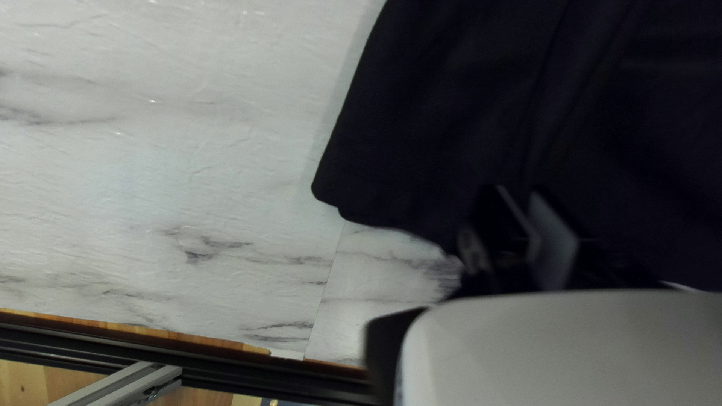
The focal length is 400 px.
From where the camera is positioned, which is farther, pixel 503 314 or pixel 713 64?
pixel 713 64

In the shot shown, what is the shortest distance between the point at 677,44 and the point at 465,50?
0.092 metres

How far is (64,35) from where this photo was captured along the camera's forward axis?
0.554 ft

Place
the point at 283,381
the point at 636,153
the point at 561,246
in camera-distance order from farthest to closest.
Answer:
the point at 283,381 > the point at 636,153 > the point at 561,246

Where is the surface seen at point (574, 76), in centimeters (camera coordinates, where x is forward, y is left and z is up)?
(17.4, -9.9, 5.6)

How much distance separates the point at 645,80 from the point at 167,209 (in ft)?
0.790

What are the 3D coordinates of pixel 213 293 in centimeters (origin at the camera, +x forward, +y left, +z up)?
(24.3, 8.4, -5.4)

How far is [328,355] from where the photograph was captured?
0.898ft

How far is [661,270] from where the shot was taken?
0.775ft

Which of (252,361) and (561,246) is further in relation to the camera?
(252,361)

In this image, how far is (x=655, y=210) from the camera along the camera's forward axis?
21.4cm

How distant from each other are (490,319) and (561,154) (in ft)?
0.497

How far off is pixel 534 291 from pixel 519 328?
3.6 cm

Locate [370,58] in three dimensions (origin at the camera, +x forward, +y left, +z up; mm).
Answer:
(169, -9, 62)

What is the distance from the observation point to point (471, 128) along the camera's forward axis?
0.612 ft

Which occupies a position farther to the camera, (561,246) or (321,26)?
(321,26)

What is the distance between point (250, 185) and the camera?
0.207 m

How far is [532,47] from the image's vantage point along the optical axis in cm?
16.8

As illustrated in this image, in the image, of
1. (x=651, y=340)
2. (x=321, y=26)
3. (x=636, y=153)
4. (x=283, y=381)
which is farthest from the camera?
(x=283, y=381)

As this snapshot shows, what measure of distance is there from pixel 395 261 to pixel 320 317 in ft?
0.212

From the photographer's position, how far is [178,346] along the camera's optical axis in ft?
0.880

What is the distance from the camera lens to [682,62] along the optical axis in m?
0.174

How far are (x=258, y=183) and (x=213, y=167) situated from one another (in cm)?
2.3
